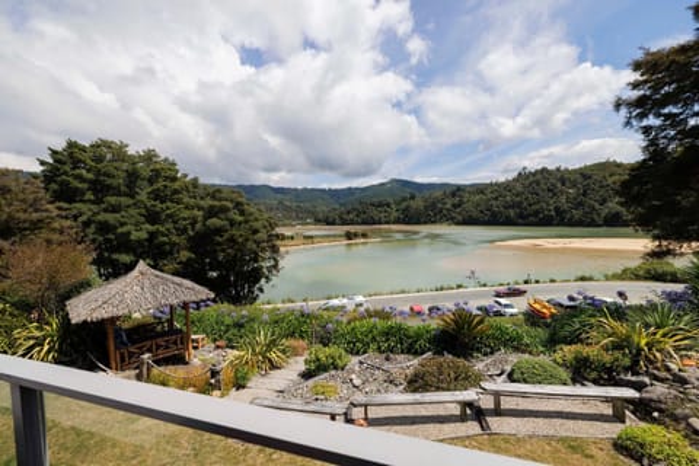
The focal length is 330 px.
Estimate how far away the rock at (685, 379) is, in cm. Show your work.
Edge pixels: (672, 376), (698, 381)
Physical span: about 43.3 cm
Span in the image = sqrt((698 - 672)^2 + (381 - 376)^2) = 26 px
Depth = focal length * physical span / span in the image = 330 * 43.3 / 26 = 549.6 cm
